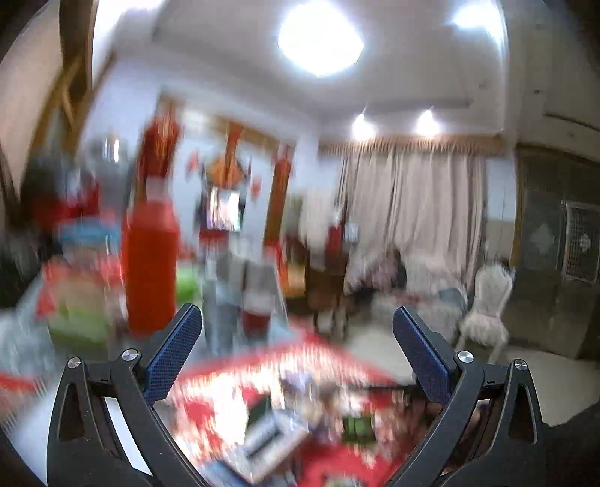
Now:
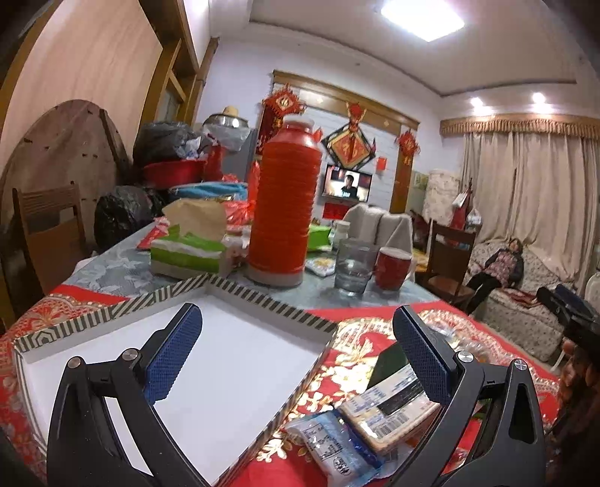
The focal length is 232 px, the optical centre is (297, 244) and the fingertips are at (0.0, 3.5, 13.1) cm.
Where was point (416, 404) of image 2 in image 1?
[279, 448]
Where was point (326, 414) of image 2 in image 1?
[217, 464]
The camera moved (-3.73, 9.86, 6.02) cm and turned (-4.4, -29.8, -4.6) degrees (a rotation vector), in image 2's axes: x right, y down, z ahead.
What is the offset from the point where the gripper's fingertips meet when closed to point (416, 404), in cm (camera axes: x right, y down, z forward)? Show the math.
In image 1: (279, 448)
Lens distortion: too large to triangulate
Depth by eye ~ 13.2 cm
Right of the camera ~ 9.5 cm
Down from the camera ~ 12.6 cm
Offset = (right, down, depth) - fingertips = (9.5, 12.6, 13.2) - (0.0, 3.5, 13.1) = (9.5, 9.1, 0.1) cm
Between the fingers? no
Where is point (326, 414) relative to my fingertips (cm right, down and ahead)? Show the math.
In image 1: (217, 464)
Lens distortion: too large to triangulate
Depth by eye ~ 15.0 cm
Right of the camera ~ 2.4 cm
Down from the camera ~ 13.8 cm
Offset = (right, down, depth) - fingertips = (2.4, 13.8, 15.0) - (0.0, 3.5, 13.1) = (2.4, 10.3, 1.9) cm
Between the fingers? no
